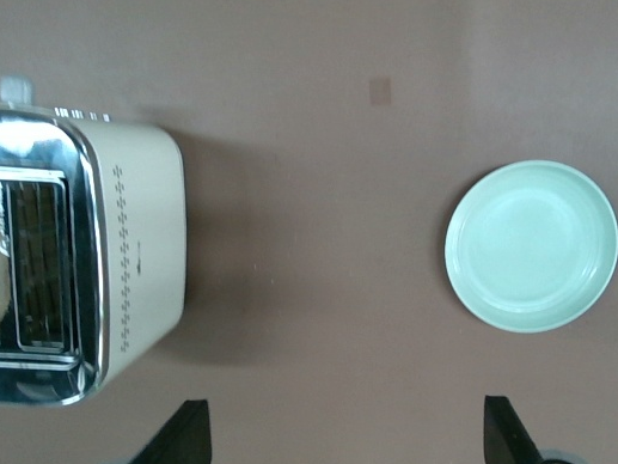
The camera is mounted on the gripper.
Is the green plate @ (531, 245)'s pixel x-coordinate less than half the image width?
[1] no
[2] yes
1
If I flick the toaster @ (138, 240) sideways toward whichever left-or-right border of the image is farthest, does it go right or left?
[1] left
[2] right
2
